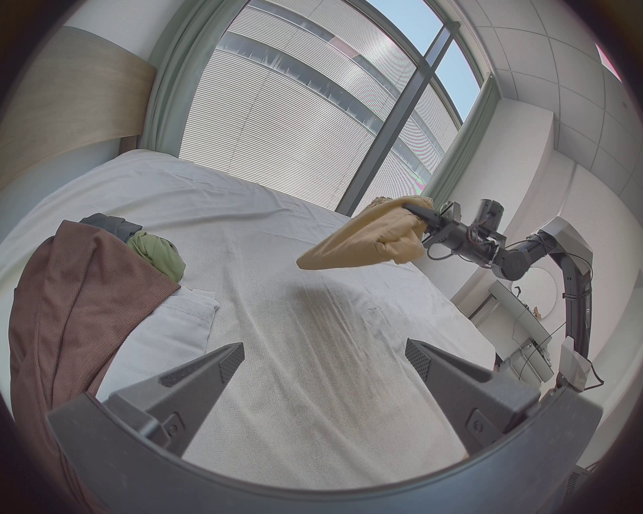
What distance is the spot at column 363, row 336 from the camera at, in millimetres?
375 mm.
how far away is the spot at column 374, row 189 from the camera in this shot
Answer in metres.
1.481 m.
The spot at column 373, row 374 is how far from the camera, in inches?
11.7 in.
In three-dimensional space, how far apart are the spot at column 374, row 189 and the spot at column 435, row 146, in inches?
34.3 in.
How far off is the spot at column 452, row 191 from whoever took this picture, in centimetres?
169.6 cm.
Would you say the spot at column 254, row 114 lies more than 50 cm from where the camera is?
Yep.
